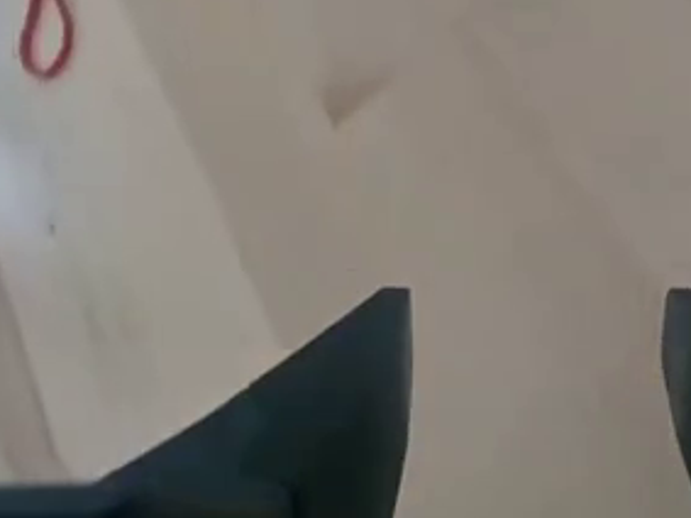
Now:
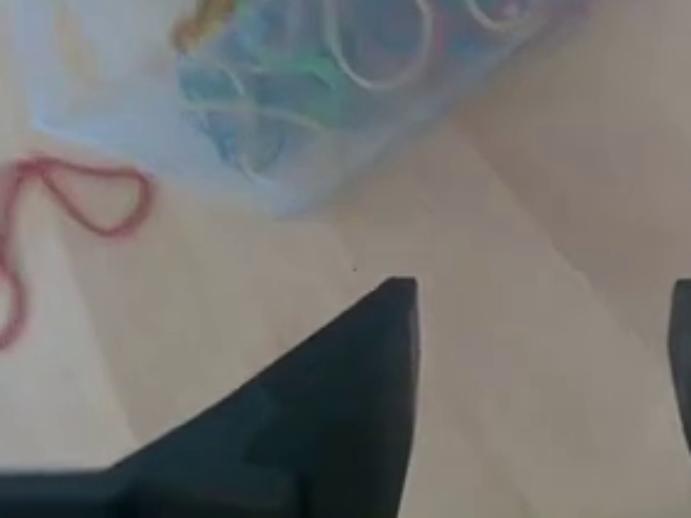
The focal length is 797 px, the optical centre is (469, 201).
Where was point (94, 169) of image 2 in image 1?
out of view
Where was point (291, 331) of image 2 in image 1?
[352, 43]
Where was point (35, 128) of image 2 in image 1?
out of view
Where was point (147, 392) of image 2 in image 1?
[205, 112]
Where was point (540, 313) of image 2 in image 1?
[632, 14]
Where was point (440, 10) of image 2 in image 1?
out of view
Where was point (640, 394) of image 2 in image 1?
out of view
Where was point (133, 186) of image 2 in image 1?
out of view
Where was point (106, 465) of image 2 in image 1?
[169, 186]
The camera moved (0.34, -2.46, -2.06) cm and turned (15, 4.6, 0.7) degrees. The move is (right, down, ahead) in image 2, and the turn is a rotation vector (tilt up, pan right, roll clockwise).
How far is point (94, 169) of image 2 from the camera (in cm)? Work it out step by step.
Same point in image 1: out of view, so can't triangulate
Depth by eye ≈ 30.7 cm
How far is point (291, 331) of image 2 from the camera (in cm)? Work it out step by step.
Same point in image 1: (352, 43)
Lens distortion: small
Without the rotation = (352, 43) rotated by (-15, -4.6, -0.7) degrees = (287, 255)
Parallax in y = 255 - 331 = -76 px
Pixels from centre = 255 - 201 = 54 px
Depth = (focal length · move down - pixels from centre · move ahead) / parallax = (797 · (-2.46) - 54 · (-2.06)) / (-76) = (-1960.62 - (-111.24)) / (-76) = -1849.38 / (-76) = 24.3 cm
